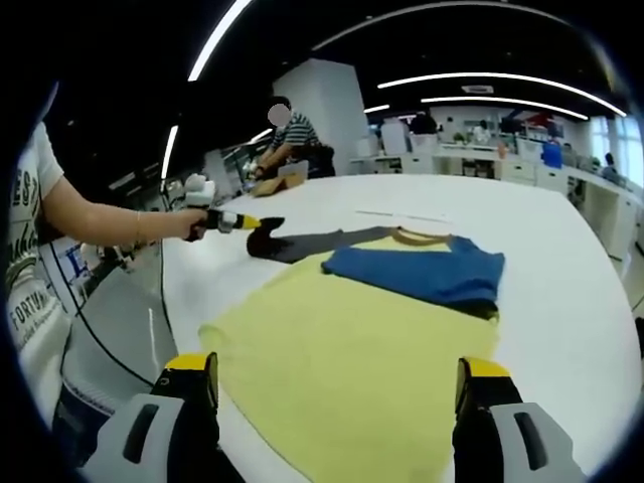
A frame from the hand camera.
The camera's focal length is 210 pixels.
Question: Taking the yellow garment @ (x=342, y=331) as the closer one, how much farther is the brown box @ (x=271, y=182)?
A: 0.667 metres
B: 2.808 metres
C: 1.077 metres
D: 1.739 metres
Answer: C

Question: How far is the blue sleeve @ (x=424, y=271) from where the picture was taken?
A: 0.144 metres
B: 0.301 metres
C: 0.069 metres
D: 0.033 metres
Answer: B

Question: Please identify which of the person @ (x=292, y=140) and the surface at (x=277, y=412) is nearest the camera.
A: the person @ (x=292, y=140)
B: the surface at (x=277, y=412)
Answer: B

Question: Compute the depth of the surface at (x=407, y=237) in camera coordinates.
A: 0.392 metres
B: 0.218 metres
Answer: A

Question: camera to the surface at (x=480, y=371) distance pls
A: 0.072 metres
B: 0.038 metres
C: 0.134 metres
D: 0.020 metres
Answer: A

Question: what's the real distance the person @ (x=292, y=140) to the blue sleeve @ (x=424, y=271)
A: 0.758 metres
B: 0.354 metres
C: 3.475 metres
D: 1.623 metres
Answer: D

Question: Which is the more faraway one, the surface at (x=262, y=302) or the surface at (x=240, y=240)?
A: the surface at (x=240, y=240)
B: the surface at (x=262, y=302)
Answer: A

